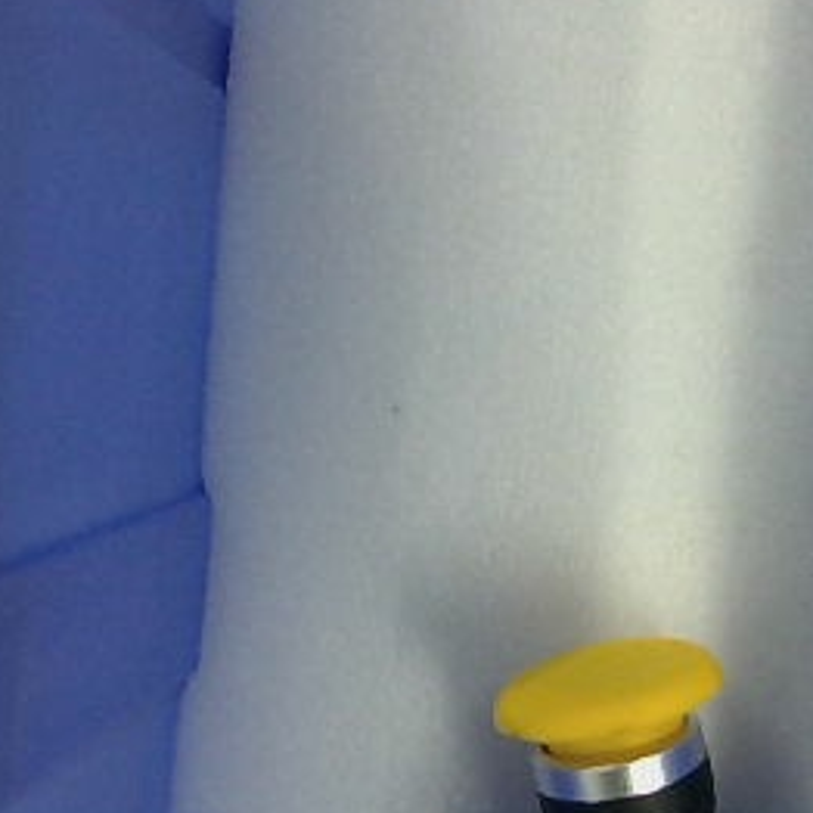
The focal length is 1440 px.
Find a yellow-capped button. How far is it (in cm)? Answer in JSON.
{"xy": [606, 705], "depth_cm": 23.5}
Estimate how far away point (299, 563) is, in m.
0.262
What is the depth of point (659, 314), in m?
0.261
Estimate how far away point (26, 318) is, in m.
0.180
